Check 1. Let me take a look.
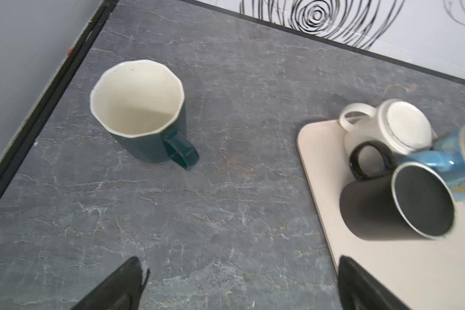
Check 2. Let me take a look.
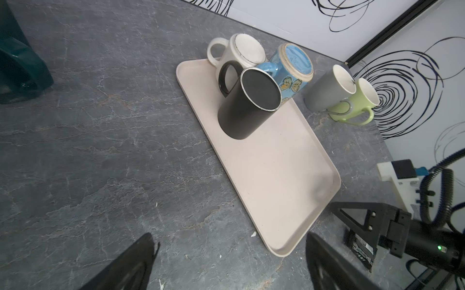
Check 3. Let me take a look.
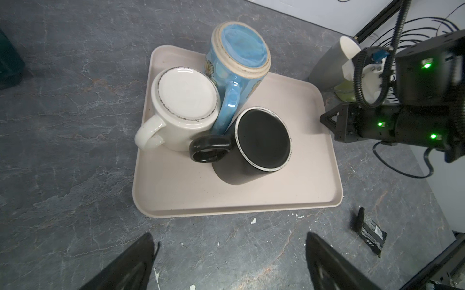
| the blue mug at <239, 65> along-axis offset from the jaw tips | 15 centimetres |
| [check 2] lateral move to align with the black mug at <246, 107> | 3 centimetres to the right |
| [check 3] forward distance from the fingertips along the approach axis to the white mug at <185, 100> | 13 centimetres |
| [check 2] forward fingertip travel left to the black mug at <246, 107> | 19 centimetres |
